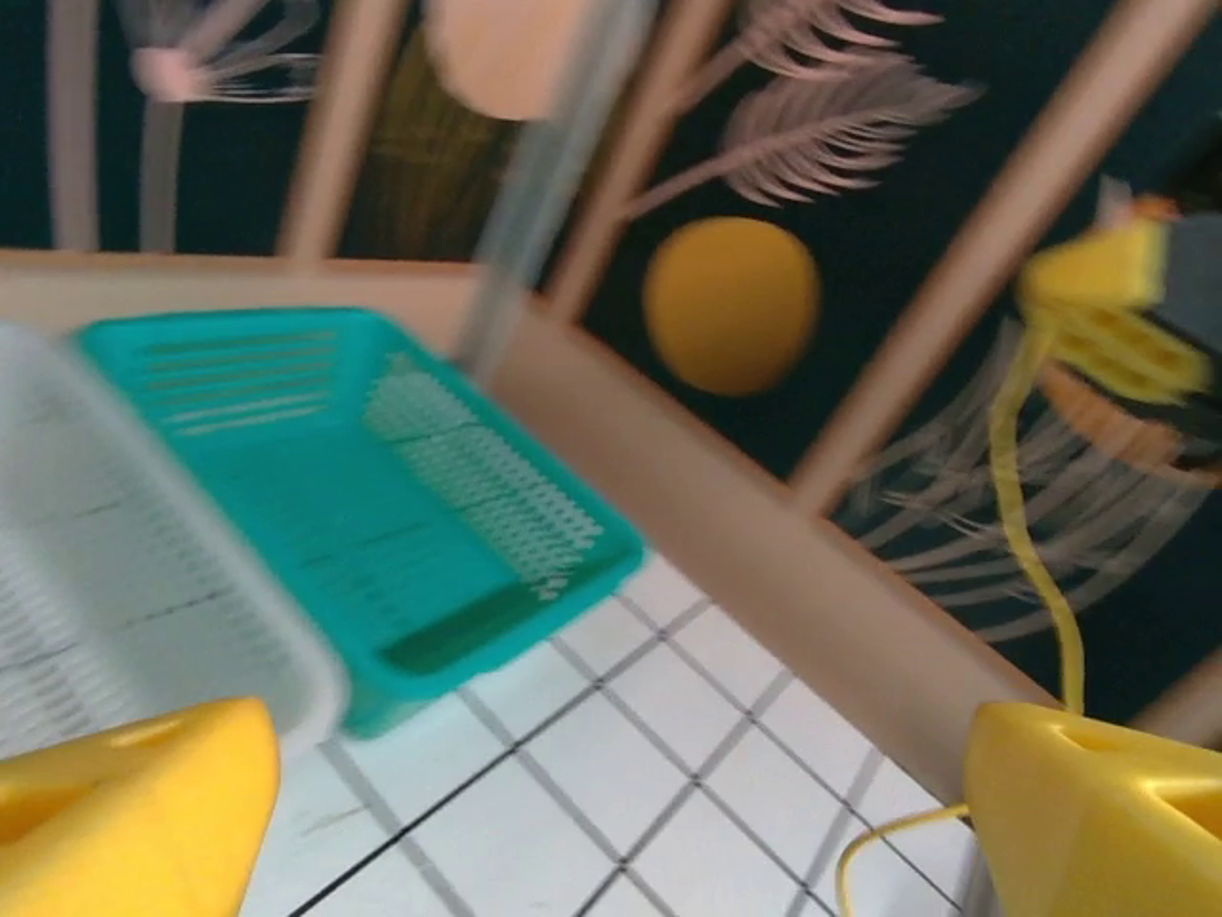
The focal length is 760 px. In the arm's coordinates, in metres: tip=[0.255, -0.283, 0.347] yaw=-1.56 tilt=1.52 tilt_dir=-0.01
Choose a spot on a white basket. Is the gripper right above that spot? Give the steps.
White basket: at (138, 606)
Going straight down, the gripper lands: below the image
Error right in the image ≈ -0.153 m
Error up in the image ≈ 0.267 m
Image right, in the arm's axes = (cos(yaw), sin(yaw)) = (cos(-1.56), sin(-1.56)) = (0.011, -1.000)
Image up, in the arm's axes = (-sin(yaw), cos(yaw)) = (1.000, 0.011)
Move = error right × image right + error up × image up = -0.153 × (0.011, -1.000) + 0.267 × (1.000, 0.011) = (0.265, 0.156) m
Goal = tip + move = (0.255, -0.283) + (0.265, 0.156) = (0.520, -0.127) m
Distance to move = √(0.265² + 0.156²) = 0.308 m
Lined up (within 0.02 m)? 0.308 ≥ 0.02, so no
